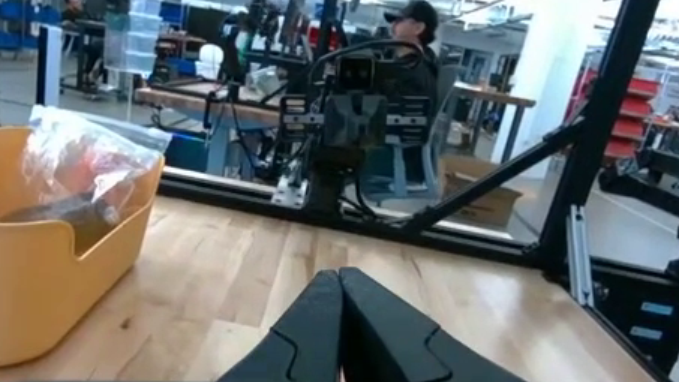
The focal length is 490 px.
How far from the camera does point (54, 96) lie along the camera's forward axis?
12.116 ft

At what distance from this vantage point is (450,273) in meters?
0.682

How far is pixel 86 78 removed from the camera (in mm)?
4332

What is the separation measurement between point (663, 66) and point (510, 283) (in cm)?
503.7

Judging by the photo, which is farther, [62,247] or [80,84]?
[80,84]

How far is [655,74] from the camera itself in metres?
4.780

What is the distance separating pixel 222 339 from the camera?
1.379 ft

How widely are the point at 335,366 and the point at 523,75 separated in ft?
16.003

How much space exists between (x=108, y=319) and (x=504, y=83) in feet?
16.303

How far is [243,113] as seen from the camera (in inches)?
82.58

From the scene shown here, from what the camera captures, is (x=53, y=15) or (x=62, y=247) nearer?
(x=62, y=247)

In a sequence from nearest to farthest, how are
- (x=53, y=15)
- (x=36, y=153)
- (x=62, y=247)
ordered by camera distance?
(x=62, y=247)
(x=36, y=153)
(x=53, y=15)

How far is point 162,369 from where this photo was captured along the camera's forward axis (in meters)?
0.366

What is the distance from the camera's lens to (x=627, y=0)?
68.0 cm

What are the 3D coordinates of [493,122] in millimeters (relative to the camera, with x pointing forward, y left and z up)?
(4798, -1454, 653)

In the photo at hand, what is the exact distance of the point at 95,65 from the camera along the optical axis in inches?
170.54

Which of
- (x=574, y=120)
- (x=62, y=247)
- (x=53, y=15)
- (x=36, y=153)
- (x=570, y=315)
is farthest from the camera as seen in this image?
(x=53, y=15)

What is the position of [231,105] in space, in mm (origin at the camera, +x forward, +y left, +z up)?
(2108, 477, 374)

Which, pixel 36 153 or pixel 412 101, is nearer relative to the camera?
pixel 36 153

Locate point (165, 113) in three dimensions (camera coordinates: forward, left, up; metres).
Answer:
(2.580, 0.949, 0.424)

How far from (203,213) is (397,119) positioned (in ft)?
1.047

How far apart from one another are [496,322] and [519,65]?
14.664 ft

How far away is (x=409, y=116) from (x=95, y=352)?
0.429 meters
